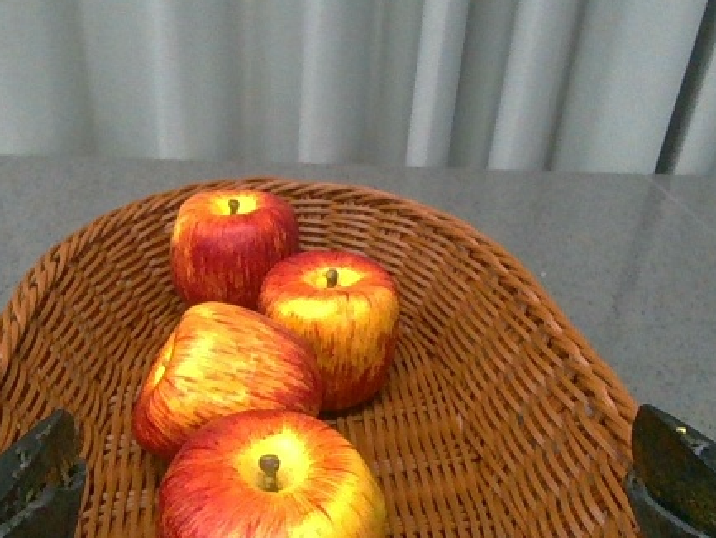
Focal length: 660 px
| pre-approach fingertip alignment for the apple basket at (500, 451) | Right by 0.082 m, down by 0.131 m |
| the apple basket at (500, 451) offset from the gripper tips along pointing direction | 0.125 m |
